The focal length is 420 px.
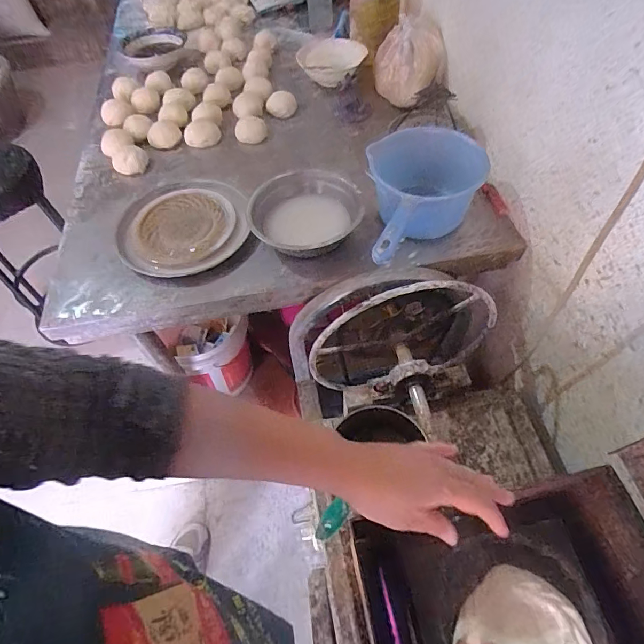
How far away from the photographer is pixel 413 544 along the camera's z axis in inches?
21.87

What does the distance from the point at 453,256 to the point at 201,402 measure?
49.9 centimetres

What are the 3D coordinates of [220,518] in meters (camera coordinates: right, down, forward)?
(-0.293, 0.567, 1.205)

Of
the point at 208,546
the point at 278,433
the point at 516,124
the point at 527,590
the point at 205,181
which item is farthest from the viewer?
the point at 208,546

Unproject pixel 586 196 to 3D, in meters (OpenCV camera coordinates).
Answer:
(0.344, -0.163, 0.545)

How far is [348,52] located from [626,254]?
73.6 cm

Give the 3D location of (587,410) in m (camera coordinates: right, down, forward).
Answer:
(0.385, 0.129, 0.608)

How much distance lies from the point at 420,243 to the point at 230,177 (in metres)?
0.386

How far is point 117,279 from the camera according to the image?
0.688 m

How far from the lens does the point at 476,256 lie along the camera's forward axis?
0.695 meters

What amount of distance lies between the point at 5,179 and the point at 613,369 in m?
1.416

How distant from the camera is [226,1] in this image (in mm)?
1133

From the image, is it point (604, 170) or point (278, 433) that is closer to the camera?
point (278, 433)

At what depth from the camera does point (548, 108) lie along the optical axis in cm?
59.9

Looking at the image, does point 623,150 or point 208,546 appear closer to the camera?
point 623,150

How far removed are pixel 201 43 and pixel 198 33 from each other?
3.5 cm

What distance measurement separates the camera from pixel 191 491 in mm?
1232

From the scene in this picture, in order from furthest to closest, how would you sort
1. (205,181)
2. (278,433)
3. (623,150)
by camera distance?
(205,181), (623,150), (278,433)

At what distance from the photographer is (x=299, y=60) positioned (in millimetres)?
994

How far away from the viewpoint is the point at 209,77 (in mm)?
987

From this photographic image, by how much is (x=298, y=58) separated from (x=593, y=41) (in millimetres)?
692

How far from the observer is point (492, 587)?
422mm

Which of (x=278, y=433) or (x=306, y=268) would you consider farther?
(x=306, y=268)
